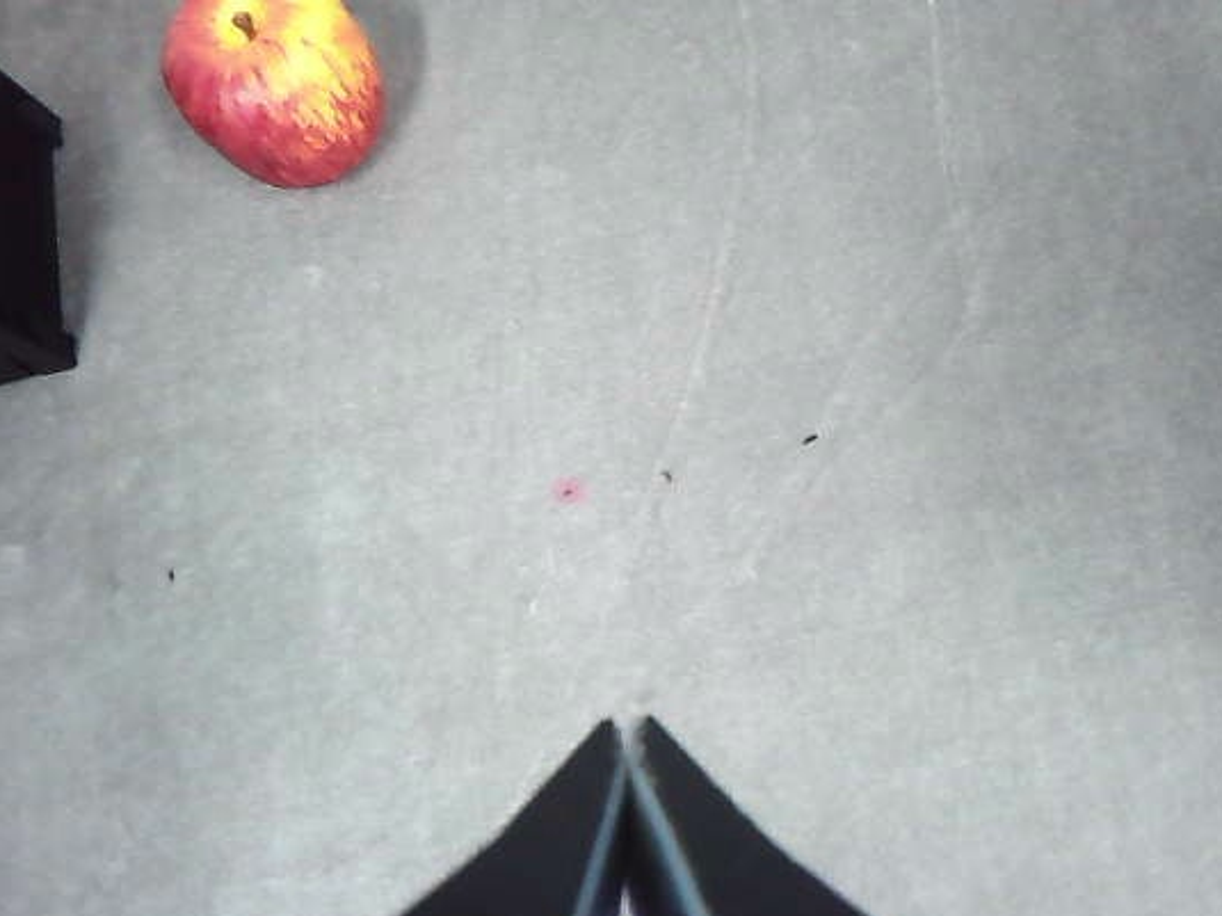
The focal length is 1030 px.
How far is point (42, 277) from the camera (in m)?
0.418
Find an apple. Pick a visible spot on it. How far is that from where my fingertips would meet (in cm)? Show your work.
Where the fingertips would meet: at (631, 744), depth ~ 13.4 cm
Apple: at (277, 85), depth ~ 35.7 cm
Forward = object depth - fingertip depth = 35.7 - 13.4 = 22.3 cm
Right of the fingertips ~ -12.2 cm
Down from the fingertips ~ -18.5 cm
Total distance = sqrt(forward**2 + right**2 + down**2) = sqrt(22.3**2 + (-12.2)**2 + (-18.5)**2) = 31.4 cm
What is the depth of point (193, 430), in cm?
40.6
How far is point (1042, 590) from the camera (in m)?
0.340
